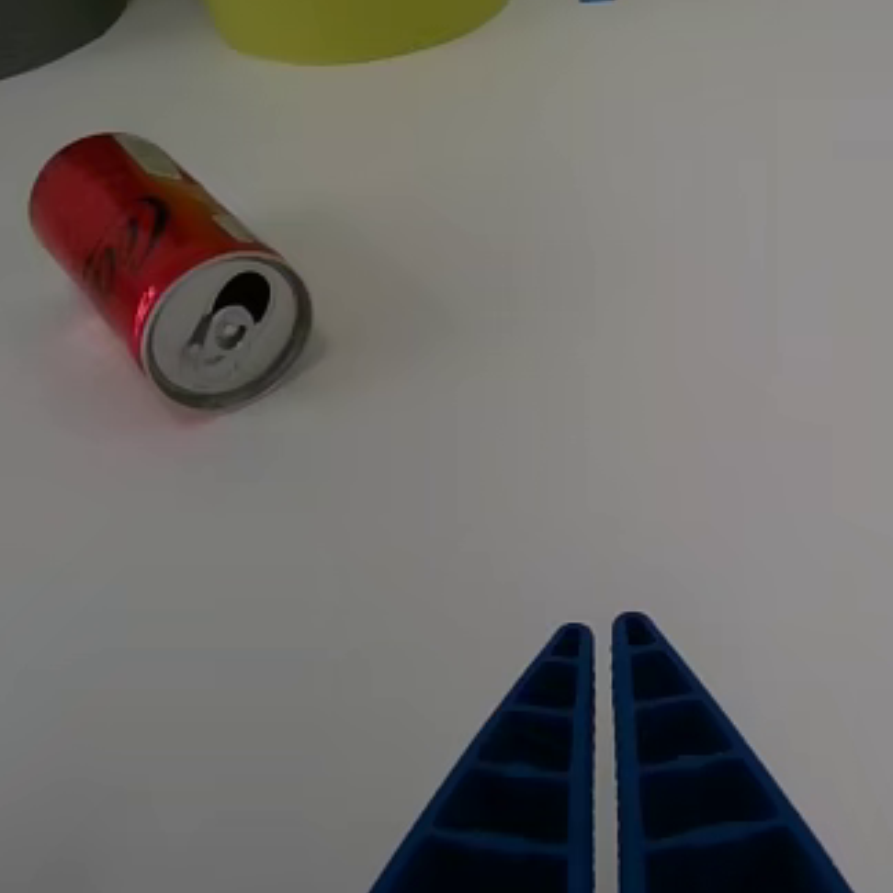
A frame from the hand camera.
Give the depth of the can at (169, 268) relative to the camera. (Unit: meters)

0.304 meters

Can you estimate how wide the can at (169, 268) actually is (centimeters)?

4.7 centimeters

